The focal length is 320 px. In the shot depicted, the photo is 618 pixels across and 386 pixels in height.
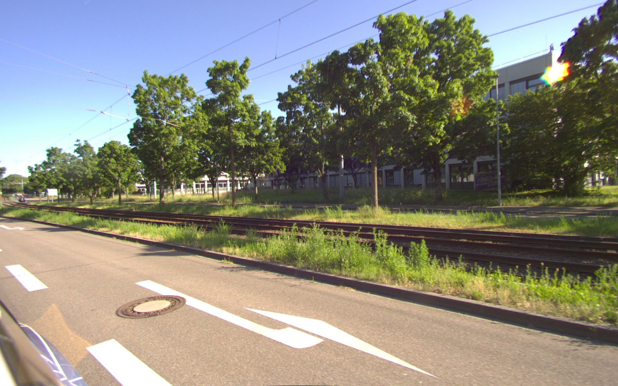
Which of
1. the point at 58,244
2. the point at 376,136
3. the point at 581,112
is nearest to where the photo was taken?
the point at 58,244

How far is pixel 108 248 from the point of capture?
9363mm

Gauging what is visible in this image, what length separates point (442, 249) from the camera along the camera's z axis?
8.66m

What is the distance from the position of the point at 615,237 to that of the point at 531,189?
1083 inches

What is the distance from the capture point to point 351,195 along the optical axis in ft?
121

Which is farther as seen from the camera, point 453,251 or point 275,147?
point 275,147

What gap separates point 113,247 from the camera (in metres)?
9.48

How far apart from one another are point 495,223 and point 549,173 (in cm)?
1596

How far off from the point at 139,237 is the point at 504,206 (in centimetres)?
2208

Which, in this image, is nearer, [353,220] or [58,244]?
[58,244]

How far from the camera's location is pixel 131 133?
1207 inches

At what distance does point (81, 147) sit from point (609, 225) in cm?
5625

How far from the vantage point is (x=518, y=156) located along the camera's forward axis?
26944 mm

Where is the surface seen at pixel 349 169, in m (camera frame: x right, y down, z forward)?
(6.63, -3.16, 47.05)

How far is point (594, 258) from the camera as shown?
700cm

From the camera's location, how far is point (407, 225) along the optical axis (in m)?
12.8

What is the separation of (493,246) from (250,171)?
36.8m

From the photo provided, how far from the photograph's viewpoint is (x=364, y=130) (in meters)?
14.2

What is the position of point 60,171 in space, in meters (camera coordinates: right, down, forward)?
(-47.26, -3.87, 62.42)

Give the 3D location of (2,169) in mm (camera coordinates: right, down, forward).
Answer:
(-41235, -3035, 43852)

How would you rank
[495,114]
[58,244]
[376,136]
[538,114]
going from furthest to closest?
[538,114]
[495,114]
[376,136]
[58,244]

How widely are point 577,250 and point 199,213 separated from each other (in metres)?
21.7

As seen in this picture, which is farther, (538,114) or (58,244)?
(538,114)
